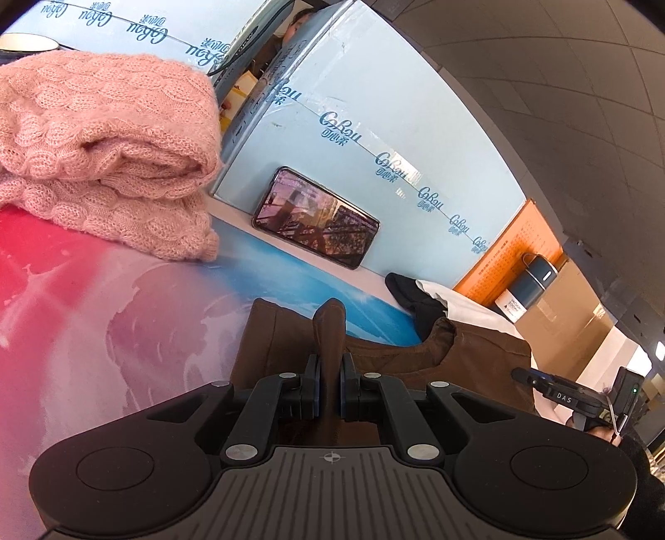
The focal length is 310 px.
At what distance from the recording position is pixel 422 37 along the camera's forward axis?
282.4 centimetres

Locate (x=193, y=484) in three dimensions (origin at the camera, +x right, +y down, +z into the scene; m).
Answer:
(-0.027, 0.038, 0.046)

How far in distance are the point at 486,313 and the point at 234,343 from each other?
0.42m

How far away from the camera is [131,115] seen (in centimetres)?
13.5

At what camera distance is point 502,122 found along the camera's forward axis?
11.652ft

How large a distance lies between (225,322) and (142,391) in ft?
0.26

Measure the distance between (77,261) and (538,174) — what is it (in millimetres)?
5650

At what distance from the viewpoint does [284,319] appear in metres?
0.19

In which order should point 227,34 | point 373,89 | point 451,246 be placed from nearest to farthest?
point 227,34 < point 373,89 < point 451,246

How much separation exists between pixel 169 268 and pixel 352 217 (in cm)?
25.1

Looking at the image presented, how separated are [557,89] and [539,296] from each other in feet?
9.10

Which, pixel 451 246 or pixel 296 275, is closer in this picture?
pixel 296 275

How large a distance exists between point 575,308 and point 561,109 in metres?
2.92

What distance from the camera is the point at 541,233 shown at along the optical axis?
55.3 cm

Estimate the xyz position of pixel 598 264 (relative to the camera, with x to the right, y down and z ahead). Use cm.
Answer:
(478.9, -39.2, 409.1)

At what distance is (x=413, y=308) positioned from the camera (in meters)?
0.42

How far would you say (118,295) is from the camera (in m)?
0.14

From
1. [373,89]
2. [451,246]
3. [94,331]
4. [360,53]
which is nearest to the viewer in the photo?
[94,331]

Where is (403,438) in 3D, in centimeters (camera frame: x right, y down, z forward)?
(1.6, 3.5, 6.5)

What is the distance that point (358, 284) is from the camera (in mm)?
393

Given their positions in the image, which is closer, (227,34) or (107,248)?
(107,248)

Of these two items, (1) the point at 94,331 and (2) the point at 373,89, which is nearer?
(1) the point at 94,331

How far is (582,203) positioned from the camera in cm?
343.4
